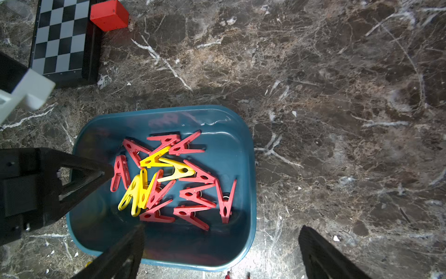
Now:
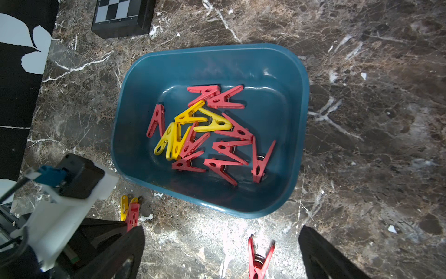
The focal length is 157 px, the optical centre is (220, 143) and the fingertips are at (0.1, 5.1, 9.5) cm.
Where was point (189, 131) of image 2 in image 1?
[154, 181]
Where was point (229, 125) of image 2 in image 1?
[192, 172]
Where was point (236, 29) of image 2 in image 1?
[184, 77]
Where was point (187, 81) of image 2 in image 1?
[146, 131]
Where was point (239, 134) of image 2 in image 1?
[202, 179]
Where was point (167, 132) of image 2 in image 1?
[131, 186]
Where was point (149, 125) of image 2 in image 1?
[112, 178]
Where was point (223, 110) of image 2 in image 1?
[185, 156]
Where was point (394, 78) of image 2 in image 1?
[315, 113]
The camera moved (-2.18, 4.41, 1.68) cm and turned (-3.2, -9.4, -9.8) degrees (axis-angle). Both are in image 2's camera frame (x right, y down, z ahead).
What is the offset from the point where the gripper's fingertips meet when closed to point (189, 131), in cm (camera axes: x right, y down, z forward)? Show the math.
Same point in image 1: (154, 181)
Lens distortion: small, but non-square pixels can throw off triangulation
Estimated depth ≈ 24.3 cm
Right of the camera ≈ -4.8 cm
Down from the camera ≈ -1.7 cm
Offset = (right, down, depth) − fingertips = (-4.8, -1.7, 24.3) − (0.1, 5.1, 9.5) = (-4.9, -6.8, 14.8) cm
Would closing now pinch that exact spot? no
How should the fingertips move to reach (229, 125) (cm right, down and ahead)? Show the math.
Same point in image 1: (192, 172)
Lens distortion: small, but non-square pixels can throw off triangulation
Estimated depth ≈ 22.0 cm
Right of the camera ≈ 1.3 cm
Down from the camera ≈ -2.3 cm
Offset = (right, down, depth) − fingertips = (1.3, -2.3, 22.0) − (0.1, 5.1, 9.5) = (1.2, -7.4, 12.5) cm
Would closing now pinch that exact spot? no
